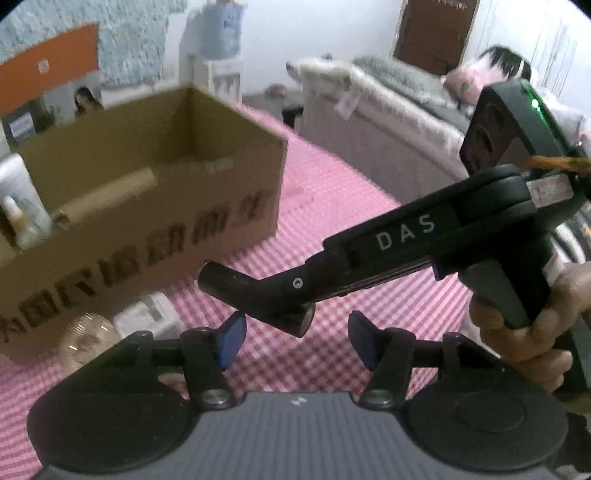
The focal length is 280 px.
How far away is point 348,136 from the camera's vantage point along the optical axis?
2.202 ft

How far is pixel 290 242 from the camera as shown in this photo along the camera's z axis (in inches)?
11.23

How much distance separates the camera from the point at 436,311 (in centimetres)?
25.0

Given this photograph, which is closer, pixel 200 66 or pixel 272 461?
pixel 272 461

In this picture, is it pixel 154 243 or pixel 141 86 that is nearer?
pixel 154 243

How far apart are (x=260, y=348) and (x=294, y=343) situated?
2.8cm

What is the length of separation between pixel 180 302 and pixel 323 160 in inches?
11.62

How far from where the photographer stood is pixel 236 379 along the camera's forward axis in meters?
0.188

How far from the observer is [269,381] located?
0.191m

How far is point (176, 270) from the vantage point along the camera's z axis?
0.719 ft

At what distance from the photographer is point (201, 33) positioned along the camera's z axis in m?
1.198

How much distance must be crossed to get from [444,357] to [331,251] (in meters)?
0.052

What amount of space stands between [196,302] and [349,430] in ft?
0.666

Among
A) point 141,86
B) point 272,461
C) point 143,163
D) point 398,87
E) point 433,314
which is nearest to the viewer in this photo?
point 272,461

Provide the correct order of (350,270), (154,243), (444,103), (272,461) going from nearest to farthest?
1. (272,461)
2. (350,270)
3. (154,243)
4. (444,103)

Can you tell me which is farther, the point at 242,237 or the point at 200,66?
the point at 200,66

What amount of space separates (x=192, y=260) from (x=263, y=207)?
77 mm

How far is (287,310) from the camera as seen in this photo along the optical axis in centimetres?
11.9

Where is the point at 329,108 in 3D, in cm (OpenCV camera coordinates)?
(8.5, -37.9, 67.0)

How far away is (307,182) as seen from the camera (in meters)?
0.361

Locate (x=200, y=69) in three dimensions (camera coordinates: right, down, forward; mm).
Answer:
(-594, -1102, 1346)

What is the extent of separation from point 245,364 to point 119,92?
1.773 m

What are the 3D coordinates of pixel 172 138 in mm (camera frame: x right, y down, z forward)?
(-172, -153, 329)
